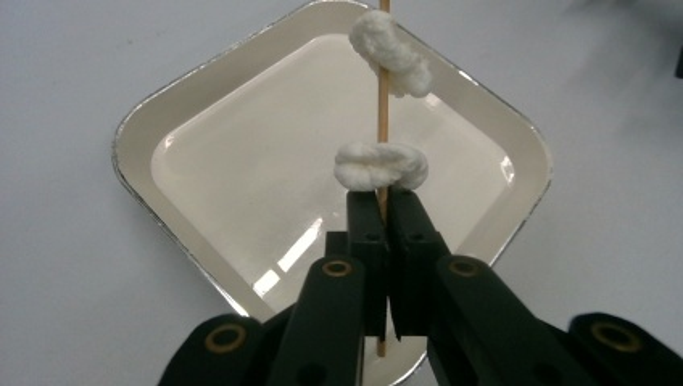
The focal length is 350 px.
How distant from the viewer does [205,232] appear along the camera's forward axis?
14.3 centimetres

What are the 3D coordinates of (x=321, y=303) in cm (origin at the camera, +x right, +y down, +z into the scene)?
(-0.4, 1.9, 6.0)

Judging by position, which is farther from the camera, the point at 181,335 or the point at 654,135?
the point at 654,135

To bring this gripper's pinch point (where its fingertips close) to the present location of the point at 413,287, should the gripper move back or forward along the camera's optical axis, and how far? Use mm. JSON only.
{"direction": "back", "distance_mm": 39}

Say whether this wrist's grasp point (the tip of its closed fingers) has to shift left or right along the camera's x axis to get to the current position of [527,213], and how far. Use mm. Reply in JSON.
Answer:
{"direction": "right", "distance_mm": 68}

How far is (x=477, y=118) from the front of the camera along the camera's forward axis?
180mm

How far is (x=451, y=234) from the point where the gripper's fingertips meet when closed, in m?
0.059

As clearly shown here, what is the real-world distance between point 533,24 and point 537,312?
0.616ft

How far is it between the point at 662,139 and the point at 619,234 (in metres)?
0.076

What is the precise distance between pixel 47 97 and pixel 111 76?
2.9 cm

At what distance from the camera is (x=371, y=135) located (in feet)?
0.566

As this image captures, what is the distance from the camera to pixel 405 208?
0.088 meters

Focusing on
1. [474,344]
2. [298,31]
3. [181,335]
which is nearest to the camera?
[474,344]

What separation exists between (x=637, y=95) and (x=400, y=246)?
0.226 meters

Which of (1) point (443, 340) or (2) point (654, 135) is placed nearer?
(1) point (443, 340)

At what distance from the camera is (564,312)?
0.488 feet

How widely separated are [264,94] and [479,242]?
0.409 ft

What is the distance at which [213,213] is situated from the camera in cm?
14.7

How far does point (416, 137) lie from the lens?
176 millimetres

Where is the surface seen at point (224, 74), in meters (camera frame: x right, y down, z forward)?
(-0.056, -0.057, 0.167)

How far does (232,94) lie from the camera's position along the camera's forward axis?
17.4cm

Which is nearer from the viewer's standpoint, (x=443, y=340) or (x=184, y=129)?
(x=443, y=340)

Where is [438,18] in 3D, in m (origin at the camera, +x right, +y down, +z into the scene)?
(0.062, -0.112, 0.222)

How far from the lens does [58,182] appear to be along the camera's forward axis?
147 millimetres

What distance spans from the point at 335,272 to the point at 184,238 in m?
0.087

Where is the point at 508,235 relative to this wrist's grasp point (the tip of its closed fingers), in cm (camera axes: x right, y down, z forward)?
(5.8, 1.0, 2.8)

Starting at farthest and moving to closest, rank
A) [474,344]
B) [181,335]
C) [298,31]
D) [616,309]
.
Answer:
[298,31], [616,309], [181,335], [474,344]
